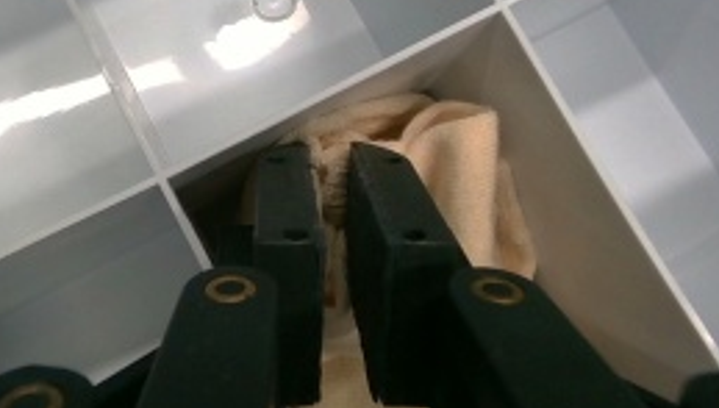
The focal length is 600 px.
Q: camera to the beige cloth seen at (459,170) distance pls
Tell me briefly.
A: It's about 0.098 m away.
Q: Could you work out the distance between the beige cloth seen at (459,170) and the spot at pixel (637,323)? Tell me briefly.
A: Around 0.043 m, point to point.
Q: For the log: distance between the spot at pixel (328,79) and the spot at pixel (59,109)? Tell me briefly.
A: Approximately 0.066 m.
